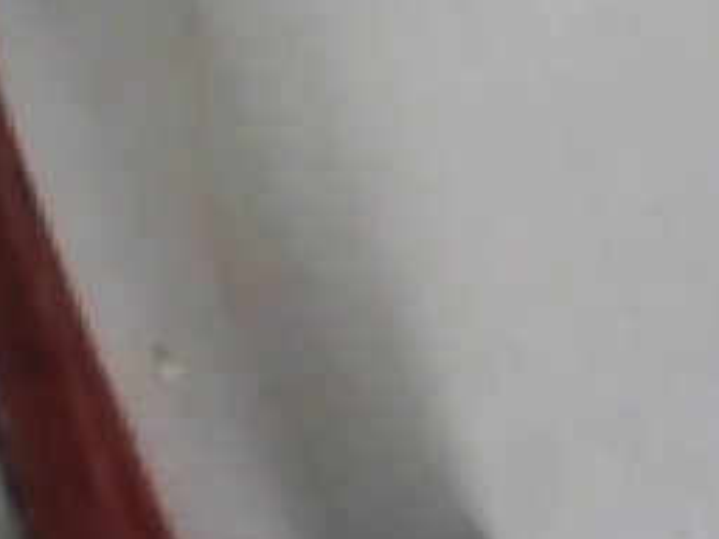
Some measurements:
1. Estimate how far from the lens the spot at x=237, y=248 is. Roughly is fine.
11 cm
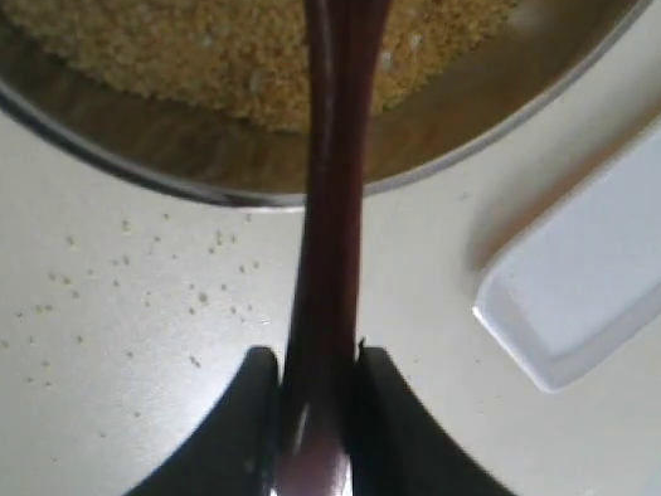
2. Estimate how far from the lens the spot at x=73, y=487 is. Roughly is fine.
25 cm
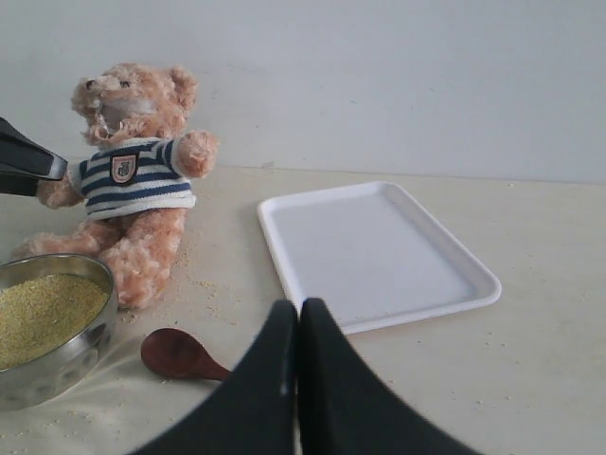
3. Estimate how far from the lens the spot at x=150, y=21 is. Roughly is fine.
64 cm
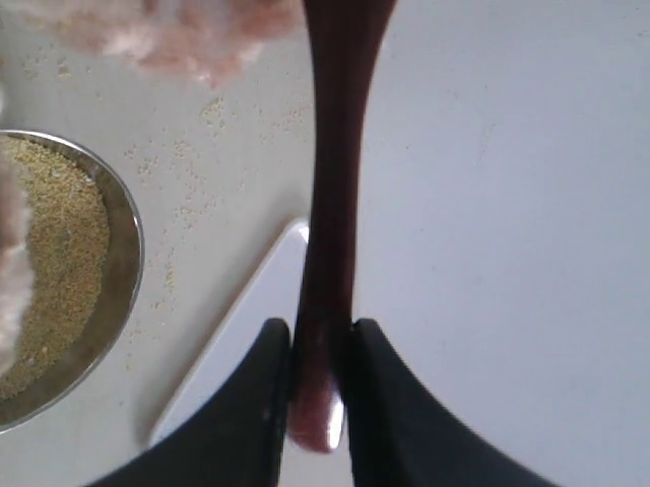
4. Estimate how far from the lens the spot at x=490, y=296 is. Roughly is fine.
57 cm
